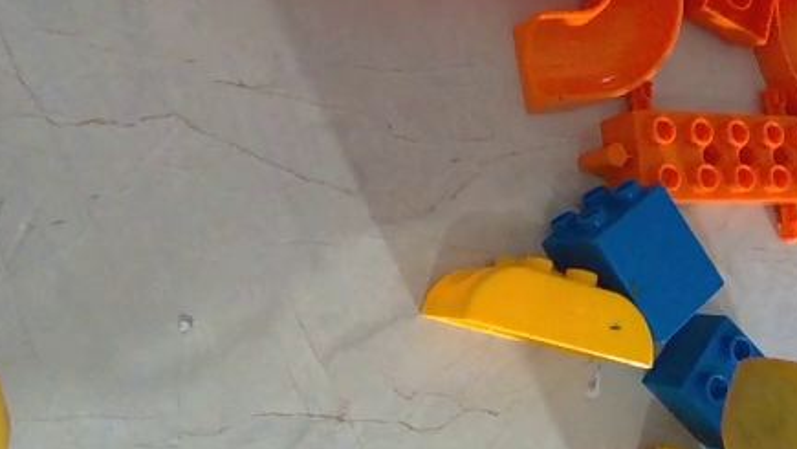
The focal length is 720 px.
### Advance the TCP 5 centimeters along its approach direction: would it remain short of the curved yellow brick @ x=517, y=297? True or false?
true

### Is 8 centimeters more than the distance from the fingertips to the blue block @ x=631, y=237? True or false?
false

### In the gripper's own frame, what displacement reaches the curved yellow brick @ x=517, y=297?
4.5 centimeters right, 5.9 centimeters down, 9.4 centimeters forward

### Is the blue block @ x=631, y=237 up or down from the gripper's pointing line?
down

